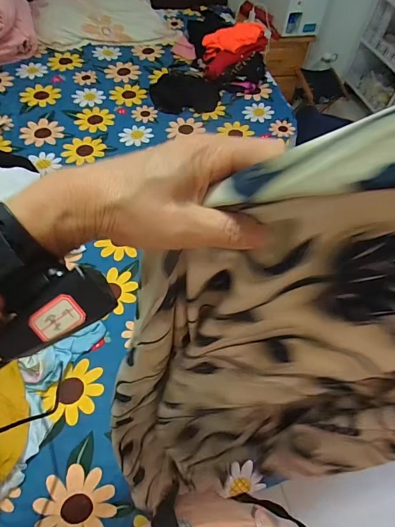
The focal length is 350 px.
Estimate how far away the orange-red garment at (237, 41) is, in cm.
153.6
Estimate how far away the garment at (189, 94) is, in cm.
154.0
